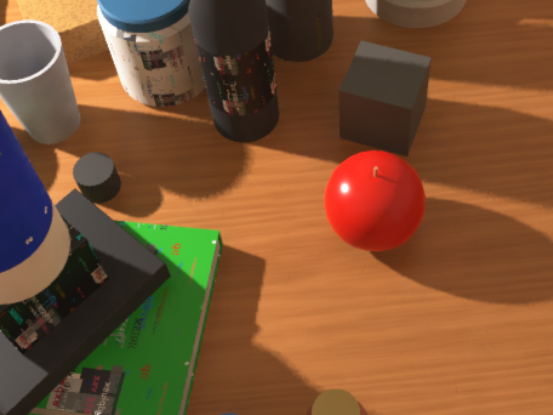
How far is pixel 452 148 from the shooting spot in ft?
2.37

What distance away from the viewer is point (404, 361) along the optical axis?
0.63 metres

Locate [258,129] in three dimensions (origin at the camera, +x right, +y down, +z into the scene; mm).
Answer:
(-15, -68, 729)

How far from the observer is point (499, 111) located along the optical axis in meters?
0.74

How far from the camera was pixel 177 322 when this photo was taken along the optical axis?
63.2 cm

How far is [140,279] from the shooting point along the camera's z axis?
2.059 ft

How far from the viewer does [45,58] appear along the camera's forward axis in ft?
2.40

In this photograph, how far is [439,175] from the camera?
708mm

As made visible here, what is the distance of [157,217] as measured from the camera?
0.71 metres

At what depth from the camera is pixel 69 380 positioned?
0.62 metres
